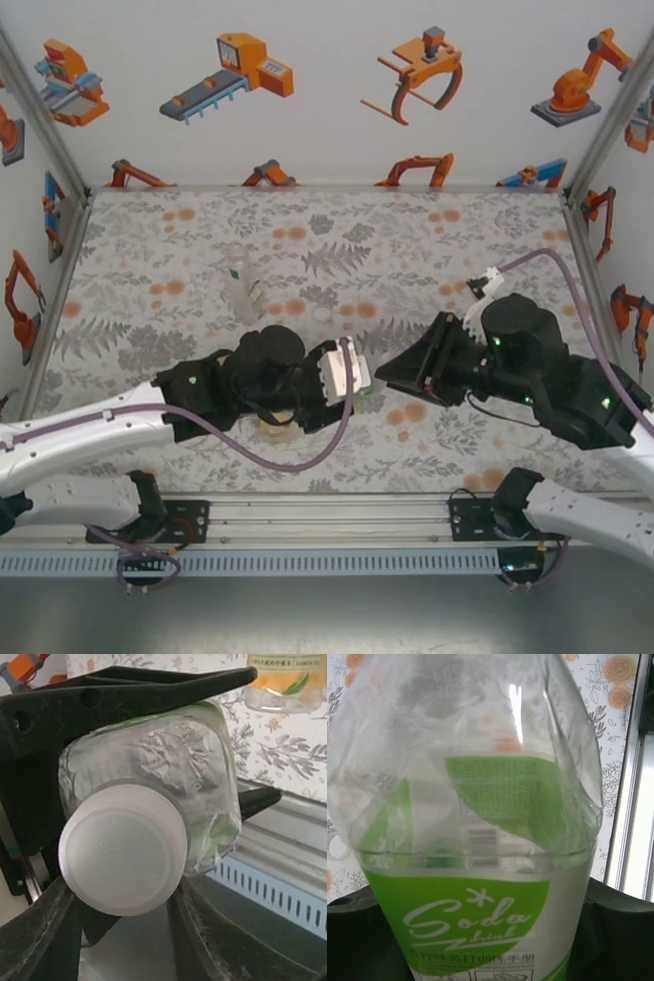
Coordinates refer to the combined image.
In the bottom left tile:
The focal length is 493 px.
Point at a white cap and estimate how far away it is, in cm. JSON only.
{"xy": [122, 851], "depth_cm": 11.9}
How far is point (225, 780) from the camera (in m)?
0.167
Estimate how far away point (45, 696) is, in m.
0.184
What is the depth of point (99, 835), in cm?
11.9
